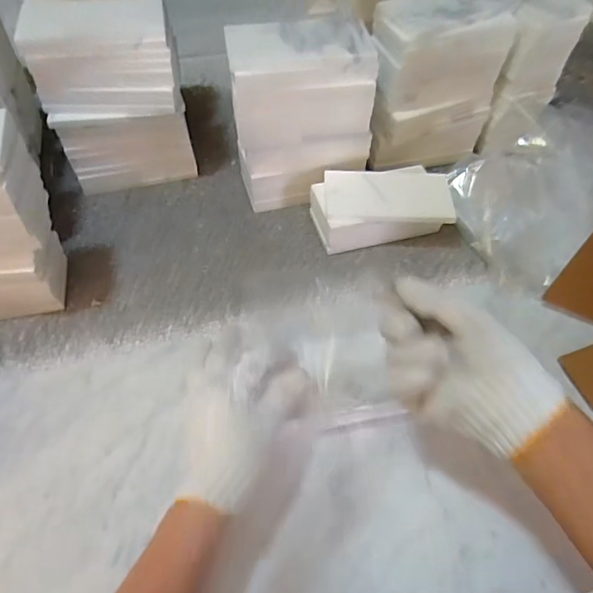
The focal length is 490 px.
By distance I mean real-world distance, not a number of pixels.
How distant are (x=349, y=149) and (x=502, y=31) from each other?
9.04 inches

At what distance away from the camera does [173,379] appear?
48.6cm

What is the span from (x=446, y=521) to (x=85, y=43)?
600mm

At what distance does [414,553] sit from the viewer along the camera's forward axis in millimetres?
404

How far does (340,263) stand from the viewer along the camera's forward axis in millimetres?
606

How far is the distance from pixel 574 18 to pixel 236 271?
19.59 inches

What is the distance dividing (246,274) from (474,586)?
0.381 metres

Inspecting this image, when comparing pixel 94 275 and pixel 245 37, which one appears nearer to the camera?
pixel 245 37

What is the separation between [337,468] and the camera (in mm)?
438

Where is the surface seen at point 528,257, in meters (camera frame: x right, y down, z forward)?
(0.266, -0.045, 0.566)

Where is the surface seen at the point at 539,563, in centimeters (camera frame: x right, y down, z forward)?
(20.3, 22.3, 41.3)

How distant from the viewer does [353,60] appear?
1.680 ft

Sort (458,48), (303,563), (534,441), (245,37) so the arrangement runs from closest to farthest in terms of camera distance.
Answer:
(534,441) → (303,563) → (245,37) → (458,48)

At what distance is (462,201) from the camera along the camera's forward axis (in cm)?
62.9

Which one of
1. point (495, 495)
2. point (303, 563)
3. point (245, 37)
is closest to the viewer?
point (303, 563)

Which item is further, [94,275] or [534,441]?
[94,275]

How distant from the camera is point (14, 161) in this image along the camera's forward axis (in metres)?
0.433

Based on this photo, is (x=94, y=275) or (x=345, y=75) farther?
(x=94, y=275)

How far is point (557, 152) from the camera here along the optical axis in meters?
0.667

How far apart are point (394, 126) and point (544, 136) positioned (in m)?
0.213

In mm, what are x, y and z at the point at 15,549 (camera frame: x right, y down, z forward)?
(-229, 206, 401)

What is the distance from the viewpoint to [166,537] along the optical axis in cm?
32.3

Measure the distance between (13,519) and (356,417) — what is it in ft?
1.016
